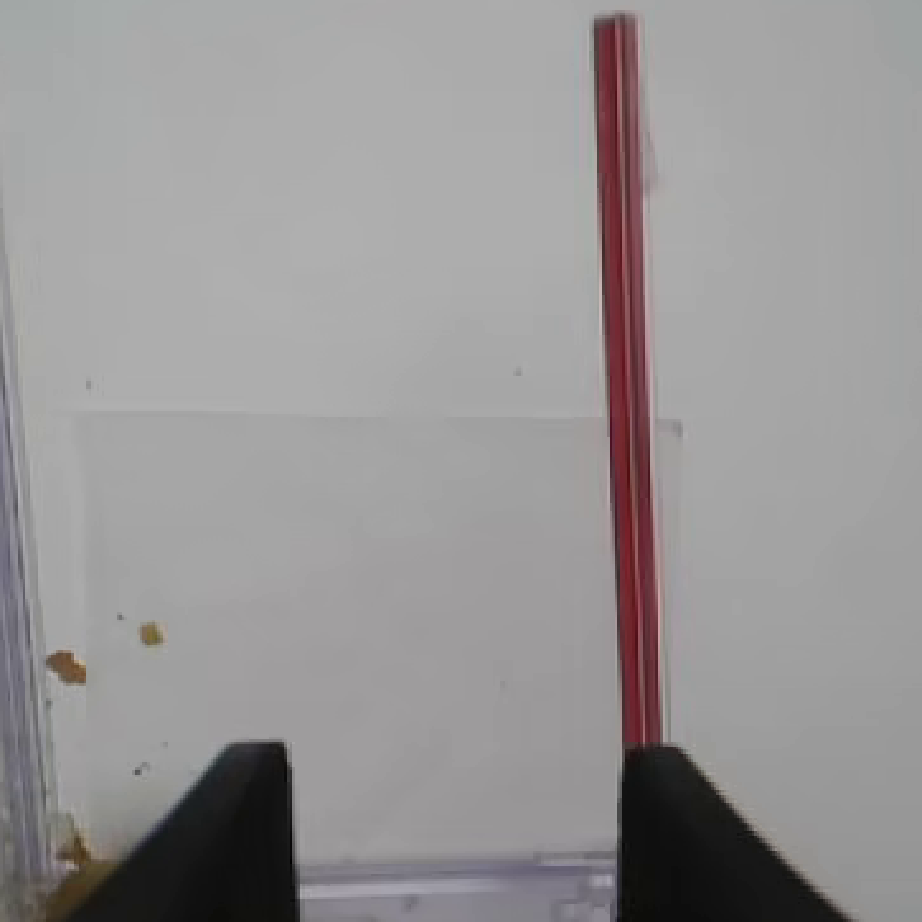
Q1. In the end effector frame, what up/down move lines me up with the red strip at (618,87) (centimetres)? Format: JSON Positive means up.
A1. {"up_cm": 5.6}

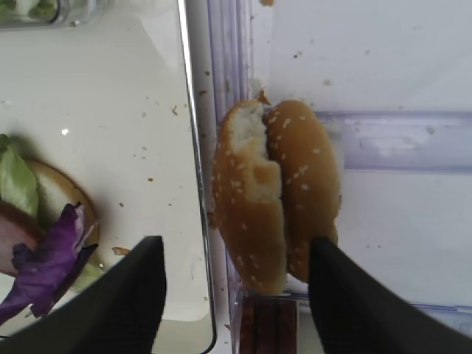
Q2. In the end effector frame, what up/down move lines me up with the long cream-white metal-rimmed tray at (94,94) (centimetres)? Format: JSON Use signs: + is up.
A2. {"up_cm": 3.6}

